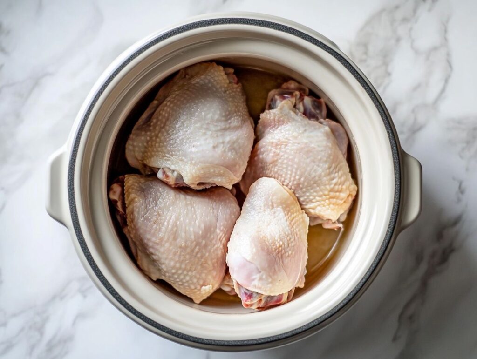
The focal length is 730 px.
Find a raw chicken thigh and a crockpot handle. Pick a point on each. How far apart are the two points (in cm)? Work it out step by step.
Raw chicken thigh: at (303, 154), depth ≈ 64.9 cm
Crockpot handle: at (58, 186), depth ≈ 59.0 cm
Offset across the image ≈ 20.6 cm
Depth offset = 64.9 - 59.0 = 5.9 cm
Total distance = √(offset across the image² + depth offset²) = √(20.6² + 5.9²) = 21.4 cm
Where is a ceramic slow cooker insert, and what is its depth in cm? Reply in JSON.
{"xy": [250, 50], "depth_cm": 60.4}
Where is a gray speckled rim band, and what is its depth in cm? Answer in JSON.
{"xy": [273, 27], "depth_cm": 58.3}
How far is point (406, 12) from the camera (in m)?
0.712
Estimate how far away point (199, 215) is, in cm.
64.1
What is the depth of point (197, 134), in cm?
63.1
